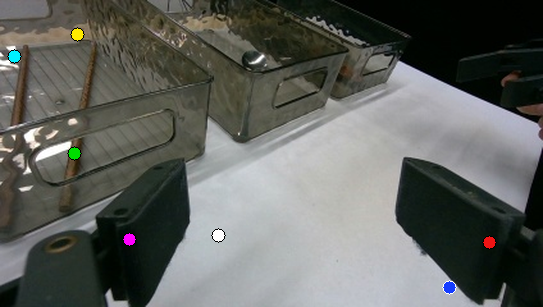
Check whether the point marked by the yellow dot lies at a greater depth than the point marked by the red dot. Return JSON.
{"estimate": true}

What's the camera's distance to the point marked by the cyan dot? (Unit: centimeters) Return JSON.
{"estimate_cm": 30}

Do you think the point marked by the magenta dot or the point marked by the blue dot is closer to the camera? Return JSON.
{"estimate": "point marked by the magenta dot"}

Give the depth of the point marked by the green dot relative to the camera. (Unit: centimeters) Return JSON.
{"estimate_cm": 21}

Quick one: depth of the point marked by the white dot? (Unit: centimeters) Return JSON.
{"estimate_cm": 20}

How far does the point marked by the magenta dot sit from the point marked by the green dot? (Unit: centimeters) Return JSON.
{"estimate_cm": 19}

